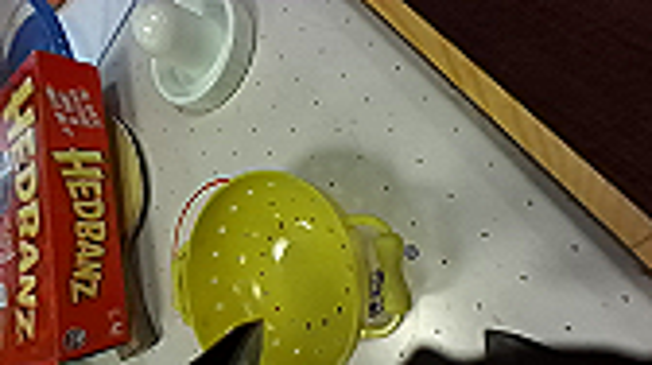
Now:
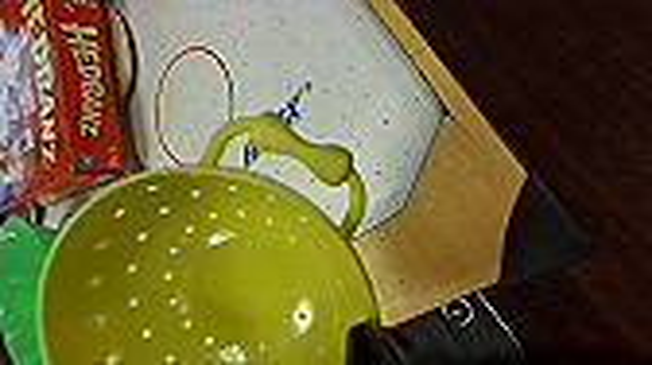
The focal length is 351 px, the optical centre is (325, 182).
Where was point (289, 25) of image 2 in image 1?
[375, 161]
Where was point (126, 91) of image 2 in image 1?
[134, 226]
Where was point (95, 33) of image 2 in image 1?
[98, 158]
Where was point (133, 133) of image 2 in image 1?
[142, 279]
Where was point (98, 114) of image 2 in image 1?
[98, 265]
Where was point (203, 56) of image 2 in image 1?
hidden
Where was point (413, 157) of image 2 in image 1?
out of view
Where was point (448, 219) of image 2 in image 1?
out of view
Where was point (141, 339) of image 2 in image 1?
out of view
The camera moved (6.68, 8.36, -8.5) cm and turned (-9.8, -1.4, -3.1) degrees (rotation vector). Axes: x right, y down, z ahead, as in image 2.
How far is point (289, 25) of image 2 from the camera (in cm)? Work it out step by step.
Same point in image 1: (375, 161)
Lens distortion: small
Corrected for the turn = (375, 161) rotated by (9.8, 1.4, 3.1) degrees = (388, 102)
Disparity in x = 388 - 289 = 99 px
Pixels from centre = 388 - 325 = 63 px
Depth = (focal length * move right - pixels from centre * move ahead) / disparity = (351 * 6.68 - 63 * (-8.5)) / 99 = (2344.68 - (-535.5)) / 99 = 2880.18 / 99 = 29.1 cm
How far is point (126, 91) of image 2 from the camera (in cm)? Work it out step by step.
Same point in image 1: (134, 226)
Lens distortion: small
Corrected for the turn = (134, 226) rotated by (9.8, 1.4, 3.1) degrees = (145, 156)
Disparity in y = 156 - 91 = 65 px
Pixels from centre = 156 - 182 = -26 px
Depth = (focal length * move down - pixels from centre * move ahead) / disparity = (351 * 8.36 - (-26) * (-8.5)) / 65 = (2934.36 - 221) / 65 = 2713.36 / 65 = 41.7 cm
